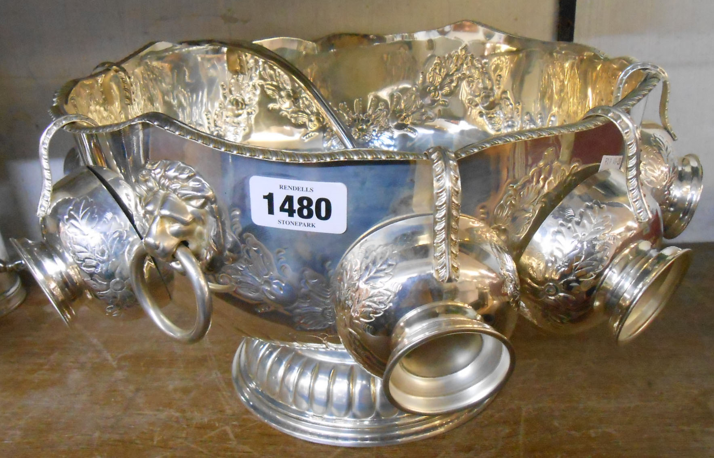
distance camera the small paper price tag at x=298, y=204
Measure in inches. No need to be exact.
14 inches
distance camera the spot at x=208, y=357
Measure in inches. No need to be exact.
21 inches
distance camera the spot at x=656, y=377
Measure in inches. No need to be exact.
20 inches
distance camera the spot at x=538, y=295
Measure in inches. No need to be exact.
17 inches
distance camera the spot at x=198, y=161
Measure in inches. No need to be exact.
15 inches
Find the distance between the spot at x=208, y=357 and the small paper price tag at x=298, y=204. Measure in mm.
206 millimetres
